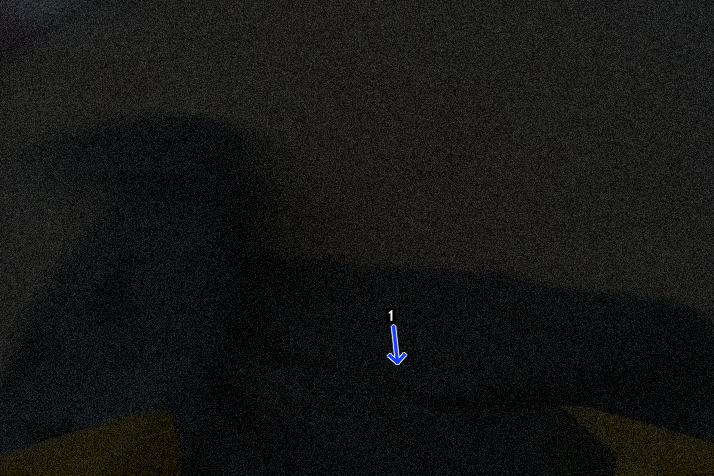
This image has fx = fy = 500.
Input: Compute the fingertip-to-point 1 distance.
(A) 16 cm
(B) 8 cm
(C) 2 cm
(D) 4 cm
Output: A
